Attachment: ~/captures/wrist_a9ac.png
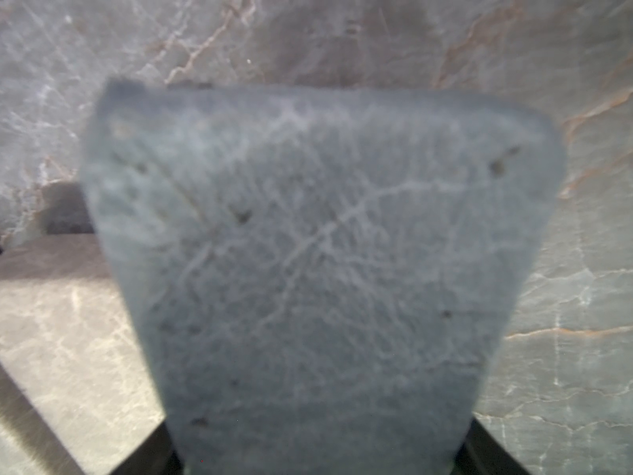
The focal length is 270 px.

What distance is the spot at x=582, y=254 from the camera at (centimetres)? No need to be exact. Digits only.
10

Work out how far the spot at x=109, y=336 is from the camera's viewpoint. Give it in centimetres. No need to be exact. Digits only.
9

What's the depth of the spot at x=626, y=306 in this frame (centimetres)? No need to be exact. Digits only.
11

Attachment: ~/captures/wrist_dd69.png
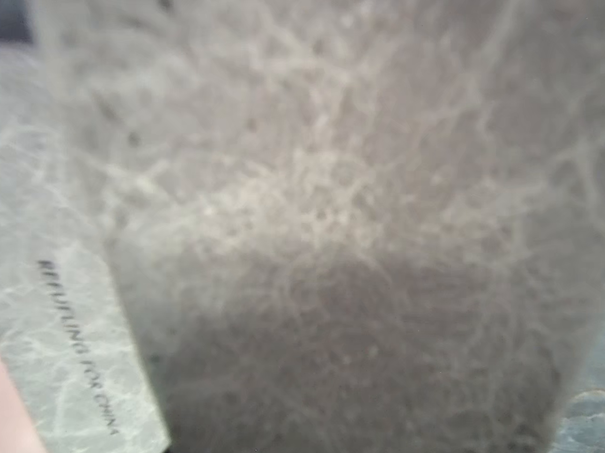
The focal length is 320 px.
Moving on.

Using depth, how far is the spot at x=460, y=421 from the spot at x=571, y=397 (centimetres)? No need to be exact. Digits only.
13

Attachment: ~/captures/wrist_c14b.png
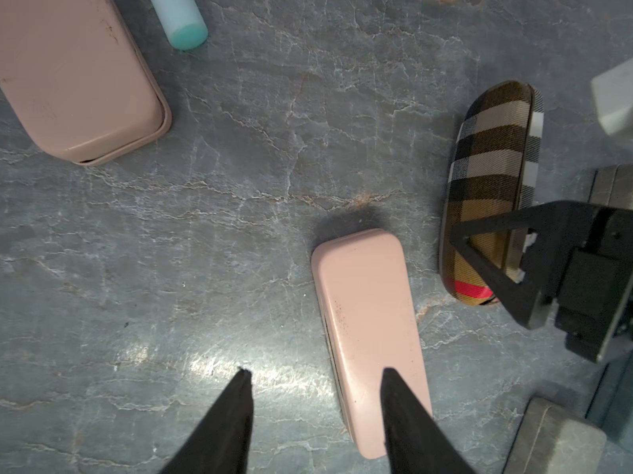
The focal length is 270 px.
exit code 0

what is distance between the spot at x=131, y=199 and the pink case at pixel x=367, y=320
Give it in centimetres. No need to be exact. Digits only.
18

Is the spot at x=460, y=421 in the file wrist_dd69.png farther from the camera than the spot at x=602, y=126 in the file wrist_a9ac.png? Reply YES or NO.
NO

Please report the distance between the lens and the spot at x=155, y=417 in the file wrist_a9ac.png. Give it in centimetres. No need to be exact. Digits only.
11

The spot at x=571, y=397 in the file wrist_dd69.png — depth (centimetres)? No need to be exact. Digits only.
12

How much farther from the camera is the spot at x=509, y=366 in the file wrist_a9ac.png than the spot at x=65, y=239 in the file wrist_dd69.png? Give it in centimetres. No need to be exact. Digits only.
4

